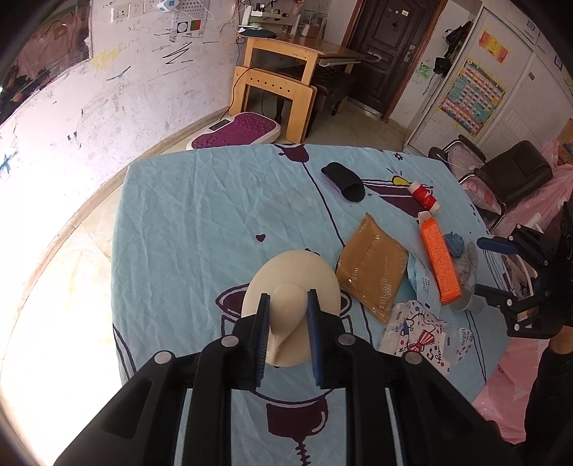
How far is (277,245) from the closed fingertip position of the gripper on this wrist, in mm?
69

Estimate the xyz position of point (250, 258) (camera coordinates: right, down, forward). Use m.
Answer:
(-0.031, 0.011, 0.179)

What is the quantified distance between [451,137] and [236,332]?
2.40 meters

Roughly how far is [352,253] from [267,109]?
1880mm

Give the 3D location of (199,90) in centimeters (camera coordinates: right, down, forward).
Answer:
(-59.6, -103.8, 112.8)

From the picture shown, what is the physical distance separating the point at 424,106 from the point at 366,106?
0.85 metres

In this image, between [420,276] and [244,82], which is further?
[244,82]

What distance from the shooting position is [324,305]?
136 millimetres

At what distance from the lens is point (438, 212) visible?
281mm

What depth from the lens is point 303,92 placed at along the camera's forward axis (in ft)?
3.87

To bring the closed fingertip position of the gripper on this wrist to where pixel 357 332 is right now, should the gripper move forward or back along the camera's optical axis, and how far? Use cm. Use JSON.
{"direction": "forward", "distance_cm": 3.4}

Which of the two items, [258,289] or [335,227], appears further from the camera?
[335,227]

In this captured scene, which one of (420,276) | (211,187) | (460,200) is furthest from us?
(460,200)

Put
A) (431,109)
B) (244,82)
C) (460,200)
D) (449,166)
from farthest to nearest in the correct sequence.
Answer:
(431,109) → (244,82) → (449,166) → (460,200)

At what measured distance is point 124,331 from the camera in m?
0.12

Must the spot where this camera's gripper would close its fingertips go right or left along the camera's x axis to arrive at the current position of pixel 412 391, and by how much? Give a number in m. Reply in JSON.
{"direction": "right", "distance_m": 0.039}

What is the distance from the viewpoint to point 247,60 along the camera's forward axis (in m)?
1.15

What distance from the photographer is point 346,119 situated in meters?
1.98

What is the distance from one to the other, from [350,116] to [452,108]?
3.711 feet

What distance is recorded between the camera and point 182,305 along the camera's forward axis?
0.15 m

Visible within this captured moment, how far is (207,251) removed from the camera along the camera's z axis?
173 mm

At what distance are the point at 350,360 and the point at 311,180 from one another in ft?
0.67

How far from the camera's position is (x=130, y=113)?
80.5 centimetres

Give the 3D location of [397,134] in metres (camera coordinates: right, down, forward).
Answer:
(1.307, -1.314, 2.148)

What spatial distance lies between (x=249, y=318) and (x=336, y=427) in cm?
11.9

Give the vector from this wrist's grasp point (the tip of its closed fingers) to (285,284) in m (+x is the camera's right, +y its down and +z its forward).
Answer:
(-0.001, -0.011, 0.003)

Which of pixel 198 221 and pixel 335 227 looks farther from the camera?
pixel 335 227
